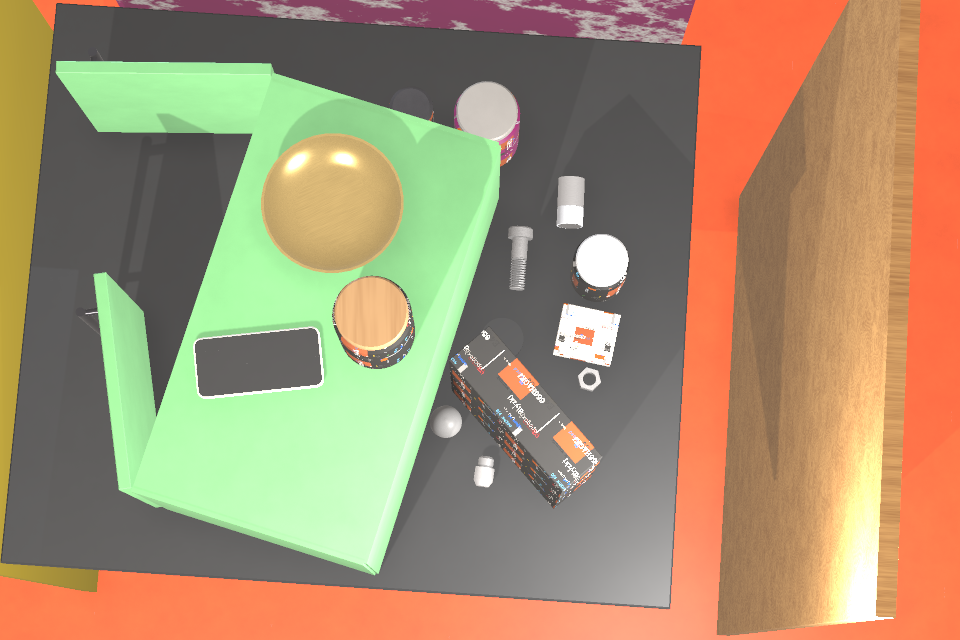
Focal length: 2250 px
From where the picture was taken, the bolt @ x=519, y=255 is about 9.2 feet away.
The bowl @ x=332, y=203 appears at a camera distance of 8.3 feet.
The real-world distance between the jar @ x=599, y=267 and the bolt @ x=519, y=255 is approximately 0.4 feet.
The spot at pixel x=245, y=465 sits 8.2 feet from the camera.
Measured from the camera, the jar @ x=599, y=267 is 8.9 feet away.
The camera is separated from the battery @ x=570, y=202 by 9.2 feet.
